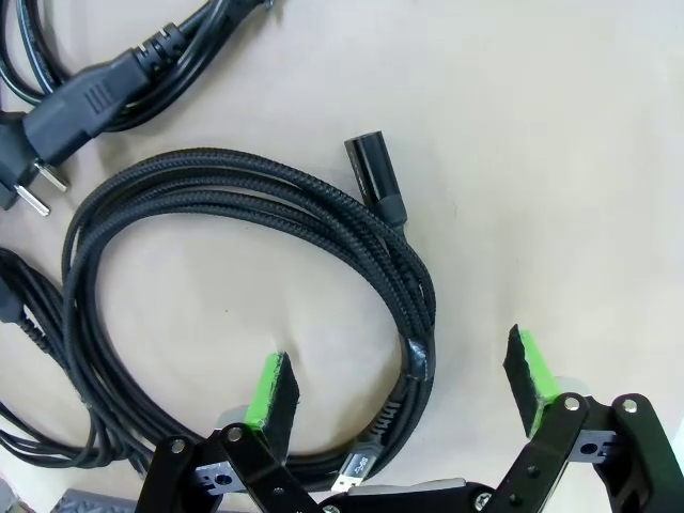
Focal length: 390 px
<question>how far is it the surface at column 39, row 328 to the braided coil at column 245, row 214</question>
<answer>Approx. 14.2 centimetres.</answer>
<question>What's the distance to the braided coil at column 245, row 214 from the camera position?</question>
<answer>Approx. 13.0 centimetres.</answer>
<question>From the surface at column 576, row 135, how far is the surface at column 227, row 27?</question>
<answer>Approx. 13.2 centimetres.</answer>
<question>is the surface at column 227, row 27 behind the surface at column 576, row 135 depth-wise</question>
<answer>Nope.</answer>
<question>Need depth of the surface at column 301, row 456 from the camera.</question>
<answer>Approx. 18.2 centimetres.</answer>
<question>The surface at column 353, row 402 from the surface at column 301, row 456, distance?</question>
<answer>Approx. 4.7 centimetres.</answer>
